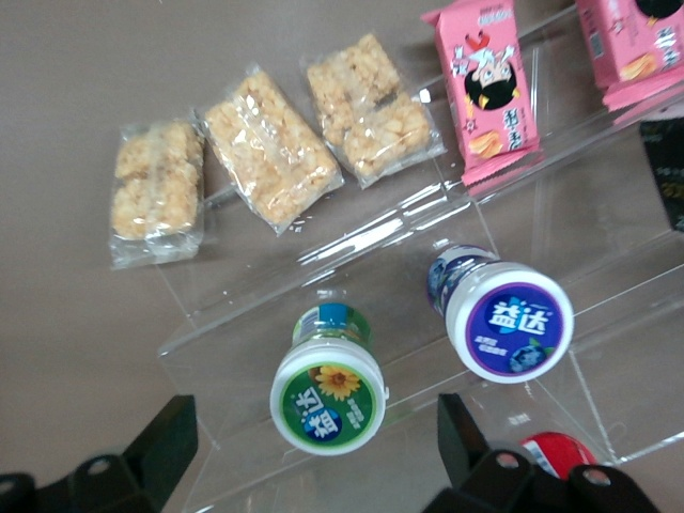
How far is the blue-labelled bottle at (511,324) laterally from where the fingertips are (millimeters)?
83 mm to the right
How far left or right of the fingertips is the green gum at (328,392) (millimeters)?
1 mm to the right
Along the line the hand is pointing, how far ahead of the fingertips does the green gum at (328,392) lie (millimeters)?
~33 mm
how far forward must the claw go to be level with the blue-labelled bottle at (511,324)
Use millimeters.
~32 mm
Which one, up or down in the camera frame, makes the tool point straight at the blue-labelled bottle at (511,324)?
up
